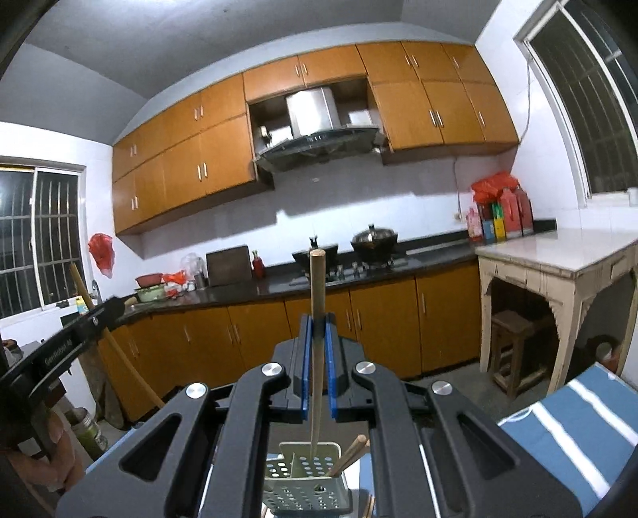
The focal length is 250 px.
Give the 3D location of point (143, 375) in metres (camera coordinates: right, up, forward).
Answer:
(-1.301, -0.866, 1.335)

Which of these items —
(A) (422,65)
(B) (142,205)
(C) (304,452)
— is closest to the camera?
(C) (304,452)

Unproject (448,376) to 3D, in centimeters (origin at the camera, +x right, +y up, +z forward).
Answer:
(84.2, -76.3, 129.9)

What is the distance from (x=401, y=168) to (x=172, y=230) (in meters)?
2.172

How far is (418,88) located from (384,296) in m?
1.471

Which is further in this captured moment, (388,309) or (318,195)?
(318,195)

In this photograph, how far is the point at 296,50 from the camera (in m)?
1.449

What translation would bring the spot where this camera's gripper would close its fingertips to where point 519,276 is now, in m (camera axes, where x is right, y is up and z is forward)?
(0.844, -0.039, 0.648)

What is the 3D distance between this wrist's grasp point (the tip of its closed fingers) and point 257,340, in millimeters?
1472

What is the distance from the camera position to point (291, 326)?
1423mm

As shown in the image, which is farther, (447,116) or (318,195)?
(318,195)

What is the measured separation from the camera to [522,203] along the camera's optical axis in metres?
1.327

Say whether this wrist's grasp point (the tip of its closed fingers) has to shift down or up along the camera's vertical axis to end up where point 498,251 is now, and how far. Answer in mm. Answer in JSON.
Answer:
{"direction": "up", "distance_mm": 74}

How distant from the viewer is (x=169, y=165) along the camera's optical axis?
1.655m

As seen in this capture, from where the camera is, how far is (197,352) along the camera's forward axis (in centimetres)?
154.8

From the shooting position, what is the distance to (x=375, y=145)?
1697 millimetres

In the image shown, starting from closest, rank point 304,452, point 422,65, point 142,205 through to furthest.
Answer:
point 304,452 < point 422,65 < point 142,205

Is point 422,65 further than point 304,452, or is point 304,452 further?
point 422,65

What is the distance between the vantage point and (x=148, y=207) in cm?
172.8

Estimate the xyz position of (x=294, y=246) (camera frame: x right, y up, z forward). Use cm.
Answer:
(-18.9, 10.2, 195.5)

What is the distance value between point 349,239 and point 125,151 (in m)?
2.361

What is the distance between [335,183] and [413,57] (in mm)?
1262

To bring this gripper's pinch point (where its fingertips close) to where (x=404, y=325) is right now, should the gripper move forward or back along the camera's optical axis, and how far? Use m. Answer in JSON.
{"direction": "forward", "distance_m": 1.207}

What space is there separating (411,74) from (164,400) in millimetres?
3155

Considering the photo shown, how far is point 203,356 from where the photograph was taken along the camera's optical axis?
5.071ft

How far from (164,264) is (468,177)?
2947 millimetres

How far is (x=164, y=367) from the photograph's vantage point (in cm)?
158.4
